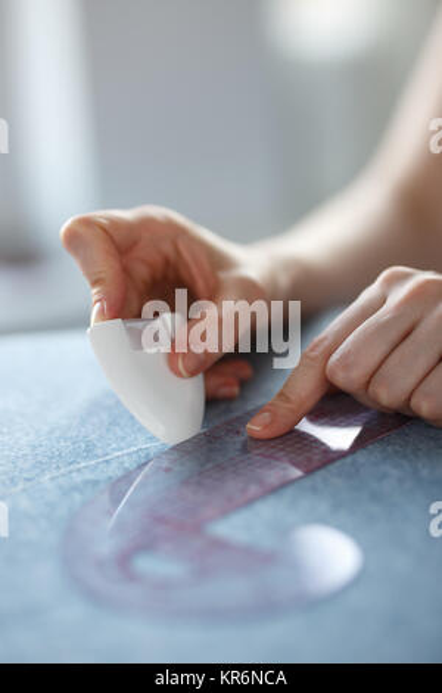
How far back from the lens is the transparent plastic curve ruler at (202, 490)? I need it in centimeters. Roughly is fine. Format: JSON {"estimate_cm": 52}
